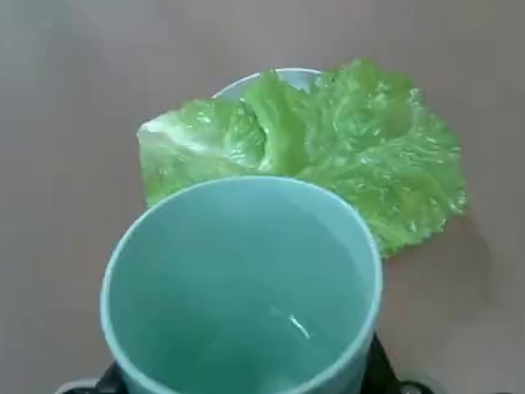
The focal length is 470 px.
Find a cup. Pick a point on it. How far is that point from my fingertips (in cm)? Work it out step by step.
Where the fingertips would meet: pixel (259, 340), depth ≈ 15.6 cm
Cup: pixel (241, 289), depth ≈ 15.2 cm
Ahead = object depth - fingertip depth = 15.2 - 15.6 = -0.4 cm
Right of the fingertips ≈ -0.6 cm
Down from the fingertips ≈ -1.8 cm
Straight-line distance = √(ahead² + right² + down²) = √((-0.4)² + (-0.6)² + (-1.8)²) = 1.9 cm
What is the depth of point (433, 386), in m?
0.218
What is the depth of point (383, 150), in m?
0.211
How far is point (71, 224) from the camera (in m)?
0.317
